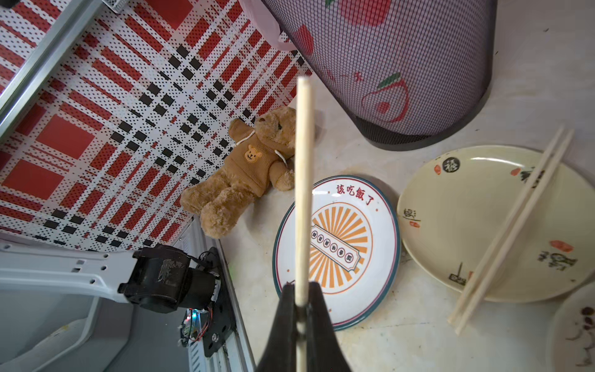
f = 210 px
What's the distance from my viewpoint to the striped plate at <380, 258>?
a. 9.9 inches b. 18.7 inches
a. 9.9 inches
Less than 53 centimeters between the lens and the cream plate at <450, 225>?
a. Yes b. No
a. Yes
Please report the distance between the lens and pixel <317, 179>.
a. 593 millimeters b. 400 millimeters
b. 400 millimeters
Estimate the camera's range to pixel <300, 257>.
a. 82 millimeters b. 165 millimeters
a. 82 millimeters
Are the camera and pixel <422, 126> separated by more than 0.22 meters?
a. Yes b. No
a. Yes
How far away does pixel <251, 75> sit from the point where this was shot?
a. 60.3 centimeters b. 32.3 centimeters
a. 60.3 centimeters
